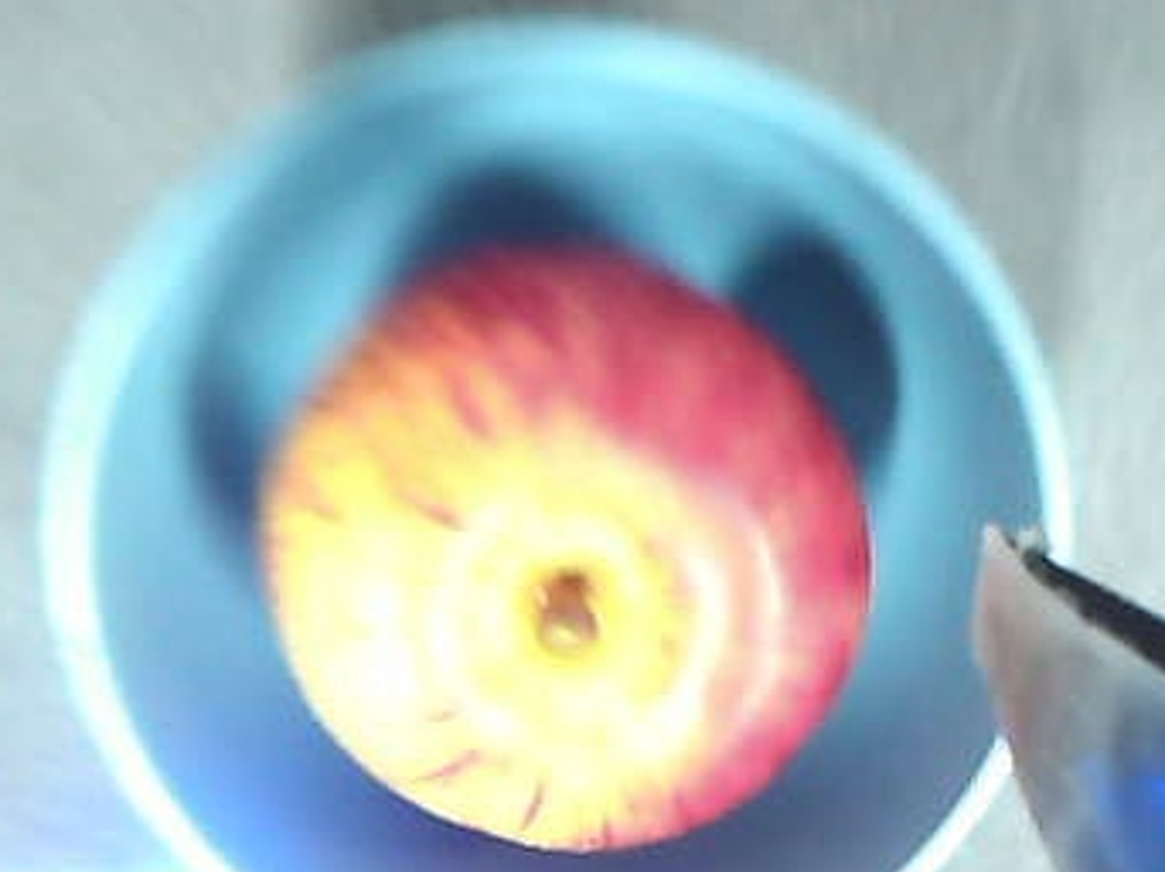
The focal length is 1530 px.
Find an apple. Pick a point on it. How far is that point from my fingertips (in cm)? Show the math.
Where the fingertips would meet: pixel (469, 577), depth ≈ 13.4 cm
Apple: pixel (573, 546), depth ≈ 18.0 cm
Forward = object depth - fingertip depth = 18.0 - 13.4 = 4.6 cm
Right of the fingertips ≈ 1.2 cm
Down from the fingertips ≈ 0.5 cm
Total distance = sqrt(forward^2 + right^2 + down^2) = sqrt(4.6^2 + 1.2^2 + 0.5^2) = 4.8 cm
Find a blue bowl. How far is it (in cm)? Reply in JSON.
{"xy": [141, 594], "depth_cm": 20.1}
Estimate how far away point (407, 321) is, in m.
0.187
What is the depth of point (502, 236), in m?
0.229
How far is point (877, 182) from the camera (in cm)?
19.7
